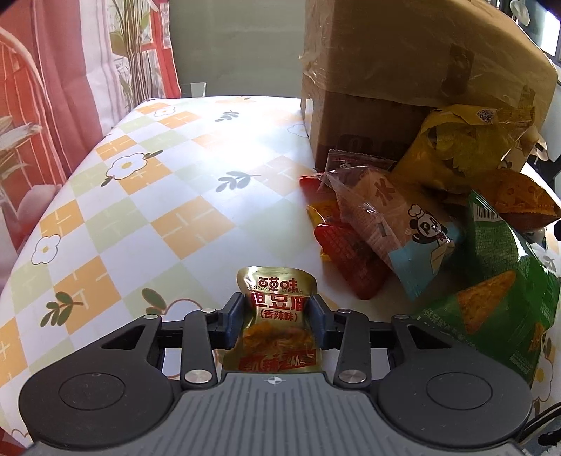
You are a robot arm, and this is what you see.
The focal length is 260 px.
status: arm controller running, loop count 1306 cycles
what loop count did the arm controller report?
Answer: the arm controller reported a loop count of 1306 cycles.
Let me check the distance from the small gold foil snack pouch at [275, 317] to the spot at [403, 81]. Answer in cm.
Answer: 21.1
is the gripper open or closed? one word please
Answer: open
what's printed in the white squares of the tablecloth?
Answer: flowers and leafy sprigs
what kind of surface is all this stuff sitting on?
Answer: a table with a checked cloth
